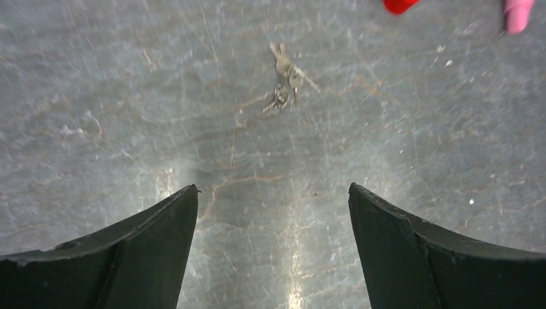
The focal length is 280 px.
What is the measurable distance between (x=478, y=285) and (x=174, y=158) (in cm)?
29.2

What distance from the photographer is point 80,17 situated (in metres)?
0.287

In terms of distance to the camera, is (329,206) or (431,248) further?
(329,206)

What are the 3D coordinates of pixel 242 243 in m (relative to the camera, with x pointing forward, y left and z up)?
(0.316, 0.040, -0.100)

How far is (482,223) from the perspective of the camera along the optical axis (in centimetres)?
40.1

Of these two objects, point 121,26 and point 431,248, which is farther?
point 121,26

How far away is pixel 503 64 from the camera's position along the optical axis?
0.425 meters

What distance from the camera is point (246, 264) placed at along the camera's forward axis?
12.45 inches

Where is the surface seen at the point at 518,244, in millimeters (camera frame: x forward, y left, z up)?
(415, -362, -134)

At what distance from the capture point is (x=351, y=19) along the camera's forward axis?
0.365 metres

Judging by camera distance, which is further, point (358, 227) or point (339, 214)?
point (339, 214)

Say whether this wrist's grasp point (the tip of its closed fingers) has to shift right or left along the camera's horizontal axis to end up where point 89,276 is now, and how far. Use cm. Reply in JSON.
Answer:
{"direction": "left", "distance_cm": 4.0}

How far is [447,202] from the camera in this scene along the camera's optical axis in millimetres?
387

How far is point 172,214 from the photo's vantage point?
11.0cm

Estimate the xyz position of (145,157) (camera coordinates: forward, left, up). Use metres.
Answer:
(0.296, 0.140, -0.002)

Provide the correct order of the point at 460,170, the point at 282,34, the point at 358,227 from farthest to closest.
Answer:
the point at 460,170 > the point at 282,34 > the point at 358,227

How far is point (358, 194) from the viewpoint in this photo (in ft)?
0.427

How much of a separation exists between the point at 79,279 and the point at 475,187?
0.475 m

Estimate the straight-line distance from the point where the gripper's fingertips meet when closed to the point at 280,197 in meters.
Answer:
0.183

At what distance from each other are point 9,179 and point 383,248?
339mm

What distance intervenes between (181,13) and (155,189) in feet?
0.649

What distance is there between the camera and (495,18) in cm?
42.6

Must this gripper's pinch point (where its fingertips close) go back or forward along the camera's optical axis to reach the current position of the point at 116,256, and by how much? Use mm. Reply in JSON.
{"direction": "back", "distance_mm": 78}

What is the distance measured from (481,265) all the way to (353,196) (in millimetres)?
86

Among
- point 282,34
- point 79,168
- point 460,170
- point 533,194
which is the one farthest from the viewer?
point 533,194

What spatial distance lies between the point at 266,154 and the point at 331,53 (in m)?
0.156

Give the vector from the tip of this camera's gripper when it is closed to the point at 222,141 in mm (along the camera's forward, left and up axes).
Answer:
(167, 60, 35)
